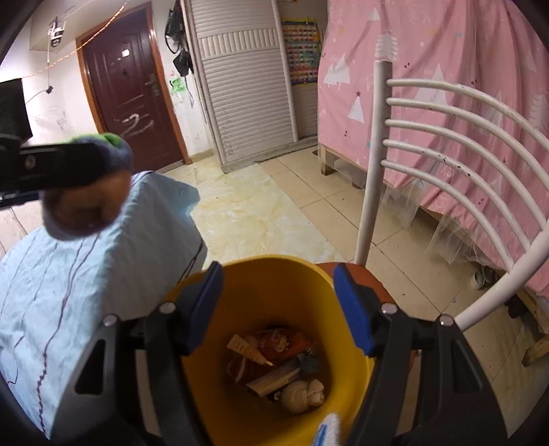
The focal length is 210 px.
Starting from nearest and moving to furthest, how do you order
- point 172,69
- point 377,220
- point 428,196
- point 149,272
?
point 149,272 < point 428,196 < point 377,220 < point 172,69

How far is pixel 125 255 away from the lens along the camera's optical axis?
0.141 m

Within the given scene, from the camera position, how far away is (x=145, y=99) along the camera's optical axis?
1637 mm

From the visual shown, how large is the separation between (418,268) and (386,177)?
0.502 metres

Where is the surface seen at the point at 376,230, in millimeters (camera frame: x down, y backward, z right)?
(78, -1087, 550)

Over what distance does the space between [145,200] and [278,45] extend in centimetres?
183.4

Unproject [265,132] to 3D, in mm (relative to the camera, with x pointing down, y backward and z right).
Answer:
(-752, -1789, -110)

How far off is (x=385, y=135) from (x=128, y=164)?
351mm

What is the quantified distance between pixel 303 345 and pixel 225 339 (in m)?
0.132

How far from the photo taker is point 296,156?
1901 mm

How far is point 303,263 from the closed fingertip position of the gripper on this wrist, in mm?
103

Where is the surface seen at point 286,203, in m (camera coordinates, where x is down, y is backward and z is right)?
(-0.084, -1.389, 0.057)

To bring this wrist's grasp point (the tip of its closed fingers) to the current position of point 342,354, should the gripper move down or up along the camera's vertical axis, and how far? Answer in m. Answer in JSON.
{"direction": "down", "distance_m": 0.143}

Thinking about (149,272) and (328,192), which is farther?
(328,192)

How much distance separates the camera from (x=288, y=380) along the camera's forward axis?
0.265m

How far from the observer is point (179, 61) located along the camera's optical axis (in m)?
1.148

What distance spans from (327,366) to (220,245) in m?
0.990

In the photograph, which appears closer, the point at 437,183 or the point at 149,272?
the point at 149,272

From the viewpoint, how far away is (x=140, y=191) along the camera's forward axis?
198mm

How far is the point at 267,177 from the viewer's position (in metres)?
1.679

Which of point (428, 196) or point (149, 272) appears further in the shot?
point (428, 196)

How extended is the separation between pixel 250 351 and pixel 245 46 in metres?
1.868

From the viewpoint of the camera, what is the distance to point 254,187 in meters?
1.584

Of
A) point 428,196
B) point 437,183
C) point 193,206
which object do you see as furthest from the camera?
point 428,196

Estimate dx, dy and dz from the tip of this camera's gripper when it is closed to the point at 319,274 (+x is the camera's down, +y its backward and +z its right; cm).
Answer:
(2.5, -8.5, 4.3)

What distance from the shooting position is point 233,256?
1.102m

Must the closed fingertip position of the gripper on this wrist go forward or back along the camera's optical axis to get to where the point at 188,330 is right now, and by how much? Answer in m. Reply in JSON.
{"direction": "back", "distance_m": 0.061}
